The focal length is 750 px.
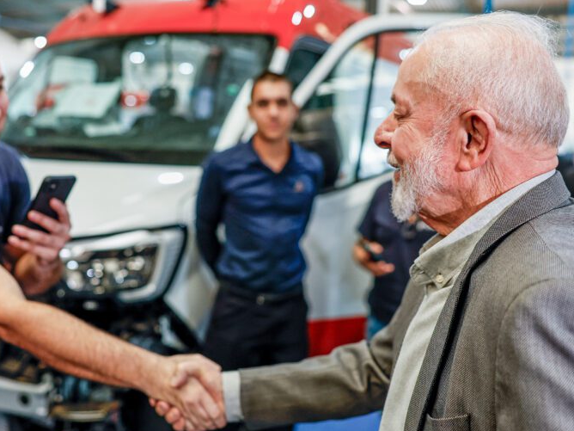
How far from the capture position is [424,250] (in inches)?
59.5

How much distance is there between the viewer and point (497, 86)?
1245 mm

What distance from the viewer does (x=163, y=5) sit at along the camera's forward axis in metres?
4.14

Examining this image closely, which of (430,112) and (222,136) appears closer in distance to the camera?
(430,112)

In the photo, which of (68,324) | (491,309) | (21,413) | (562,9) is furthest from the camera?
(562,9)

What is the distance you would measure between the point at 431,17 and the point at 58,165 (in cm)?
228

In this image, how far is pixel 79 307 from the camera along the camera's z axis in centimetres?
289

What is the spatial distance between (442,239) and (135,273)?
1634mm

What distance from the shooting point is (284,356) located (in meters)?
3.31

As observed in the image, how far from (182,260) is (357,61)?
1.63 meters

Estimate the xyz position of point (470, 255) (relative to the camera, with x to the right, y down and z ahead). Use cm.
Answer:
(30, 7, 124)

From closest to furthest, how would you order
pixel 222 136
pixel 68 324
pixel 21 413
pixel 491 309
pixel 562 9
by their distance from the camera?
pixel 491 309 → pixel 68 324 → pixel 21 413 → pixel 222 136 → pixel 562 9

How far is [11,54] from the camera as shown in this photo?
49.1 feet

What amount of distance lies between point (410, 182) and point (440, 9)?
58.6 feet

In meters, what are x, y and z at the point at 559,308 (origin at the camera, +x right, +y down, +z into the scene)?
(0.37, 0.13, 1.04)

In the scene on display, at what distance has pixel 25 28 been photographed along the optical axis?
70.6 feet

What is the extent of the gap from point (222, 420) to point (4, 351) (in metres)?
1.36

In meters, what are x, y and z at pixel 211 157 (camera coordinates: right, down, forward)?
(-0.32, -0.25, 3.20)

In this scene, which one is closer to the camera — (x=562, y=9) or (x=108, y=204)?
(x=108, y=204)

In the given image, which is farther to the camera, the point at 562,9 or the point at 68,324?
the point at 562,9

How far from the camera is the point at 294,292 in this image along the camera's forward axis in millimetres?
3317

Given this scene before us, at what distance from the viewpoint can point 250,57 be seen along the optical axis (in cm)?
383

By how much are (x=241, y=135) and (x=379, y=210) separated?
2.45ft
